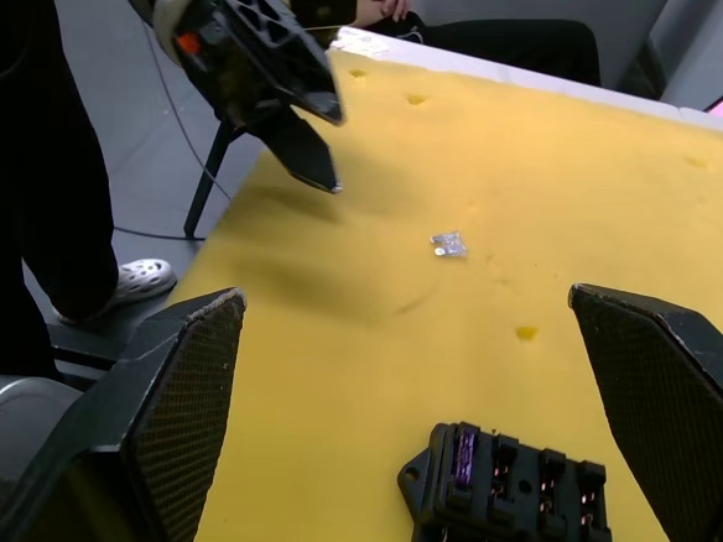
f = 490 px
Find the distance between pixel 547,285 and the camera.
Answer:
0.283 m
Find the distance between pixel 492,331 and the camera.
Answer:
0.252 m
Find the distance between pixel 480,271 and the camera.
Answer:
0.282 m
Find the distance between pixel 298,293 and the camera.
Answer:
0.250 m
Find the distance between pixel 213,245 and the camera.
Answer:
0.265 m
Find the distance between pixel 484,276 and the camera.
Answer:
0.279 m
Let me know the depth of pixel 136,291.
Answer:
1.105 m
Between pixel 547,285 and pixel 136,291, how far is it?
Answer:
1.029 m
